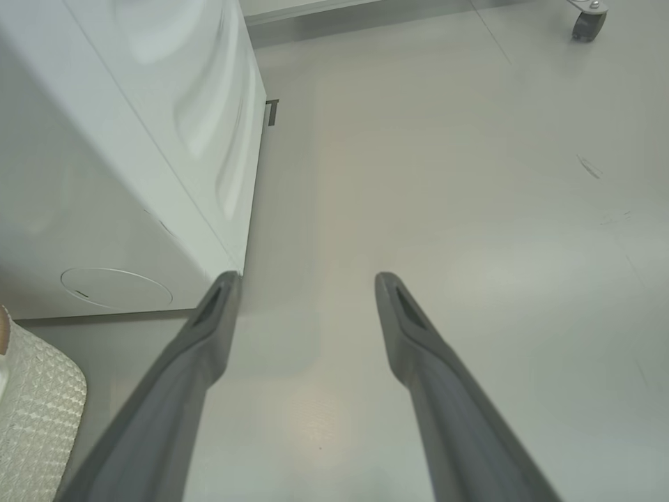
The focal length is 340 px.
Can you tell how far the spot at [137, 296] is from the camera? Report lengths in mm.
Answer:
Around 332 mm.
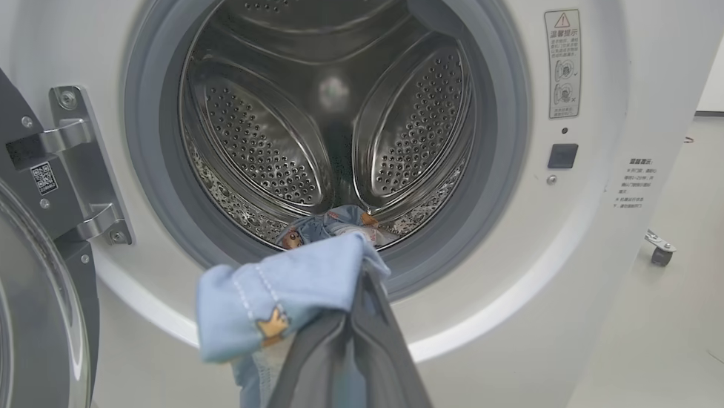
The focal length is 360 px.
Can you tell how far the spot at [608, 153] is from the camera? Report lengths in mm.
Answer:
Around 324 mm.
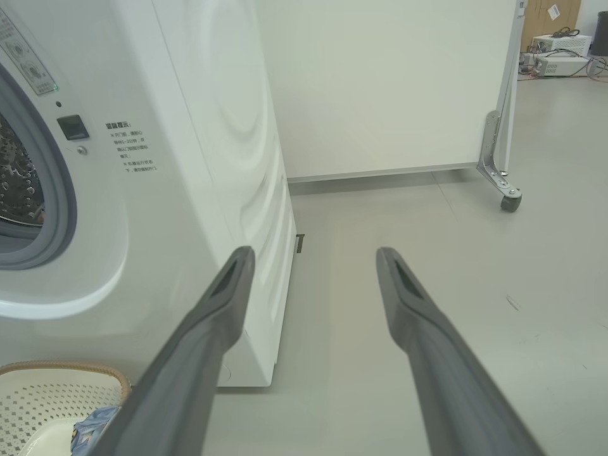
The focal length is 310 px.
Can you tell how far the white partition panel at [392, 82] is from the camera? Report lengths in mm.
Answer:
Around 879 mm.
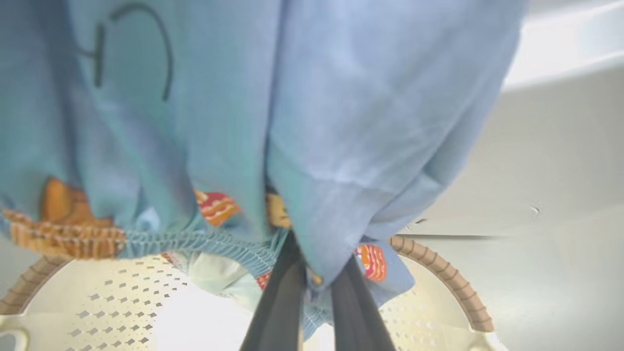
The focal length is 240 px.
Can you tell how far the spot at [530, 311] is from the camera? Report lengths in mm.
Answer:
Around 336 mm.
